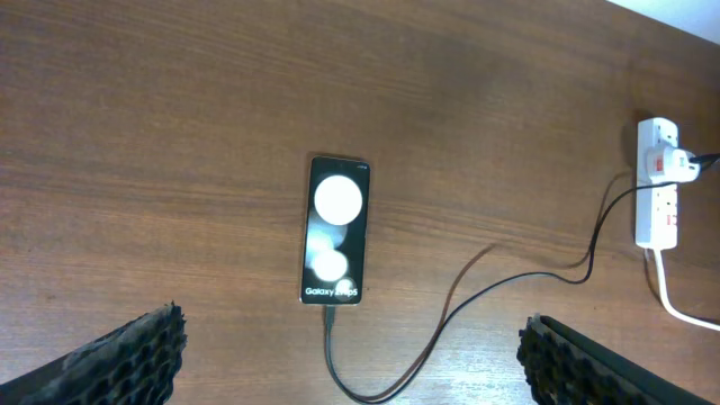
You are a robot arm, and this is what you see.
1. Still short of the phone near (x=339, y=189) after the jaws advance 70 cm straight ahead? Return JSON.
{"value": false}
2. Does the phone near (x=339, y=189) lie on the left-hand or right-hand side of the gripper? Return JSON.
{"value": "left"}
